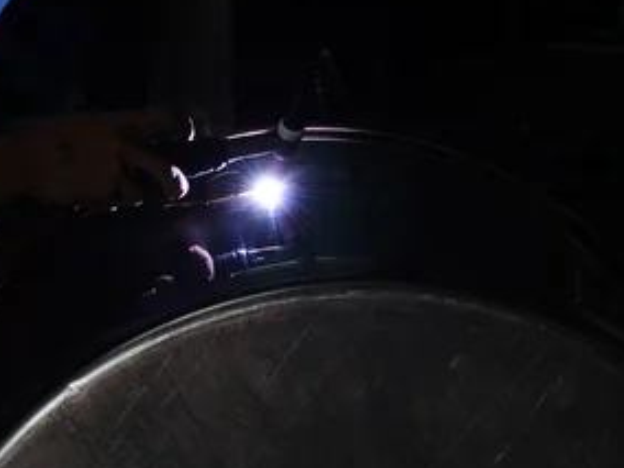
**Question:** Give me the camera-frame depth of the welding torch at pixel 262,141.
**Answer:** 1.44 metres

